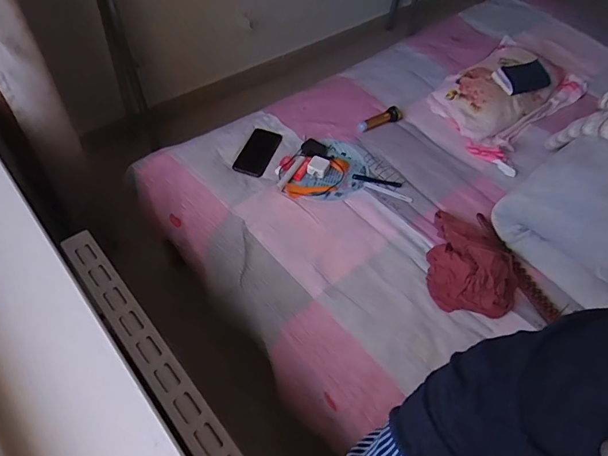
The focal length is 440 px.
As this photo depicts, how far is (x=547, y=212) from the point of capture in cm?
91.2

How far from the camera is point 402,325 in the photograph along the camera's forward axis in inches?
34.74

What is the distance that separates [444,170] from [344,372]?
626mm

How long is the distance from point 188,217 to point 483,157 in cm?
79.5

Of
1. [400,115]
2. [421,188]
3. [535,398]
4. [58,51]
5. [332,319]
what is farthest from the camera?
[58,51]

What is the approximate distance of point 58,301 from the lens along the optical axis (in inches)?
24.57

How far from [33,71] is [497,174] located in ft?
3.647

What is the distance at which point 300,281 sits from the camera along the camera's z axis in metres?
0.931

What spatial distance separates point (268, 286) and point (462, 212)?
523 millimetres

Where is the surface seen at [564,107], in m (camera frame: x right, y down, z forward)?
(0.800, -0.369, 1.330)

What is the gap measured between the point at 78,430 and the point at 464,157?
1.063 m

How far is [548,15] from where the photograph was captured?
5.790ft

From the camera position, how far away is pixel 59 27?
166.5cm

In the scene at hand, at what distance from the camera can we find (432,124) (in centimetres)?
128.0

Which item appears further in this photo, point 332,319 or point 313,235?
point 313,235

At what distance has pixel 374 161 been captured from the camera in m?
1.177

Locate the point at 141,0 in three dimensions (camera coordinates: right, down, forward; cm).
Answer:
(-67.5, -94.6, 186.3)

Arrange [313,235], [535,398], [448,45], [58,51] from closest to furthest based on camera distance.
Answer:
[535,398]
[313,235]
[448,45]
[58,51]

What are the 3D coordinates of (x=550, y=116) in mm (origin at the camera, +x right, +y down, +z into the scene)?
(739, -333, 1299)

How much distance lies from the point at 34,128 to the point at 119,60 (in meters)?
0.629

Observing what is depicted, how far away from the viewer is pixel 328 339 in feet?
2.840

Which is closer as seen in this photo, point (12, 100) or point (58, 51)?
point (12, 100)

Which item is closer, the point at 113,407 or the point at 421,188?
the point at 113,407
